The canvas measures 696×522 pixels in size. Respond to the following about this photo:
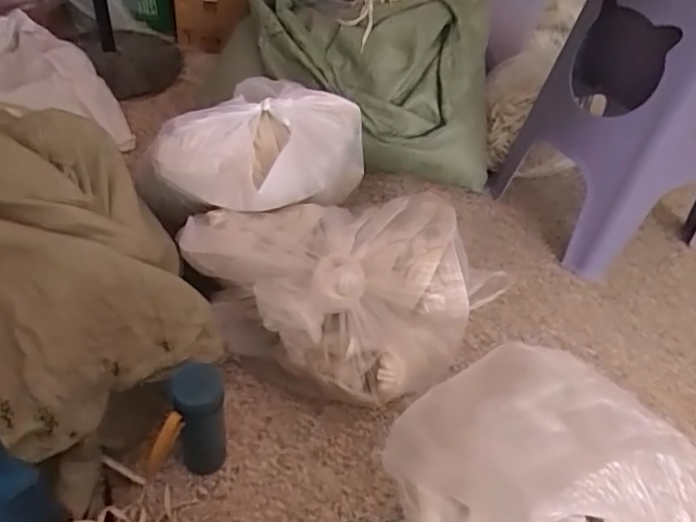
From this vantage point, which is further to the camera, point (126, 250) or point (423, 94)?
point (423, 94)

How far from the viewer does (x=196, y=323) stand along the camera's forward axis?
78.4 cm

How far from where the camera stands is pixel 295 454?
0.87 metres

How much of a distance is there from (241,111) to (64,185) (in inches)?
11.40

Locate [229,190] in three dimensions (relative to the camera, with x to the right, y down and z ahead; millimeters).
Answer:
(-184, -110, 859)

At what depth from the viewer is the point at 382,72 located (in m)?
1.10

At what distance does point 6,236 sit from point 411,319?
0.57 metres

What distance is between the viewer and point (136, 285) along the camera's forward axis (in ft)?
2.39

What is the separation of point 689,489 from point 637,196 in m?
0.71

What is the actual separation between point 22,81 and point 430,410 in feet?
4.37

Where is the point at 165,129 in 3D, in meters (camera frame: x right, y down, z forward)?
(-0.291, -0.210, 0.874)

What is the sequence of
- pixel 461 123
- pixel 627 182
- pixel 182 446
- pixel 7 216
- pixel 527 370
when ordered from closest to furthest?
pixel 527 370 → pixel 7 216 → pixel 182 446 → pixel 627 182 → pixel 461 123

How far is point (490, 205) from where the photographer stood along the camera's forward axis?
127.9 cm

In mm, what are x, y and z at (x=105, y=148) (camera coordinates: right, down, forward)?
(-372, -172, 836)

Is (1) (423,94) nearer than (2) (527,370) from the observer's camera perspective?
No

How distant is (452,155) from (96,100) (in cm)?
89.4

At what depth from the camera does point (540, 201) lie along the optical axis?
1.31m

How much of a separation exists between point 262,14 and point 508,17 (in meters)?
0.65

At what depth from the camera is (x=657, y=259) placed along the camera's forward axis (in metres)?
1.23

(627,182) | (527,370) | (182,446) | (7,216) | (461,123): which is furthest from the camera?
(461,123)

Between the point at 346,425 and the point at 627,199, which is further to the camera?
the point at 627,199

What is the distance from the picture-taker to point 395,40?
3.574ft

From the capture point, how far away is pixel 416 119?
3.757ft
